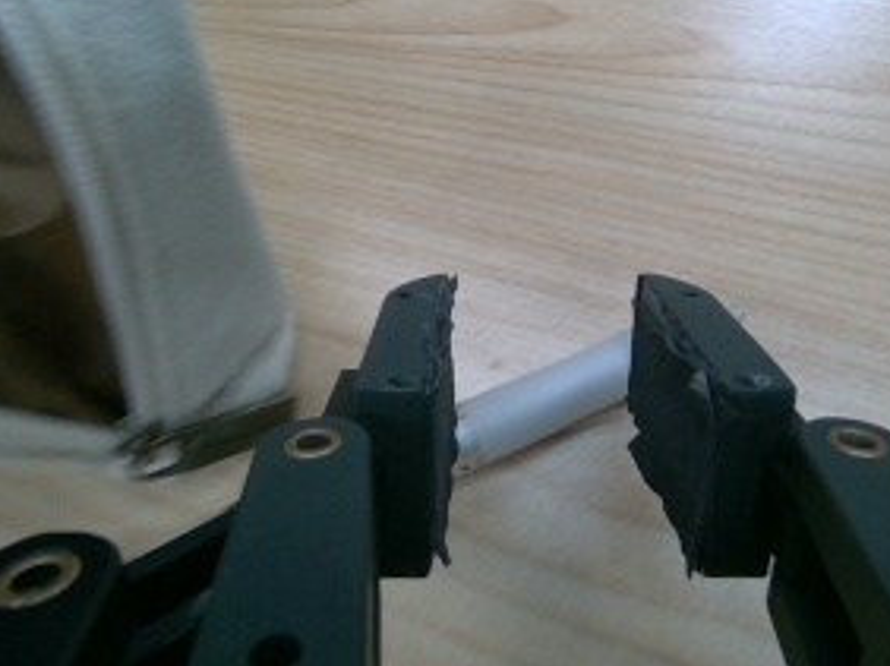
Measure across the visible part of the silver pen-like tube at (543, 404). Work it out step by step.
Physical size ≈ 1.1 cm
Opposite edges: (530, 374), (554, 429)
Size in pixels = √((554 - 530)² + (429 - 374)²) = 60 px
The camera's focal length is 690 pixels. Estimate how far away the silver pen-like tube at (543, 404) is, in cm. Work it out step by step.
Distance = focal length · physical size / size in pixels = 690 · 1.1 / 60 = 12.7 cm
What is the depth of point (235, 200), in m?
0.092
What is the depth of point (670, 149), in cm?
15.2
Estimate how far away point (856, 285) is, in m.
0.134
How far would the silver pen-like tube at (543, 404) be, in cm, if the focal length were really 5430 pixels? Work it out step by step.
Distance = focal length · physical size / size in pixels = 5430 · 1.1 / 60 = 99.6 cm
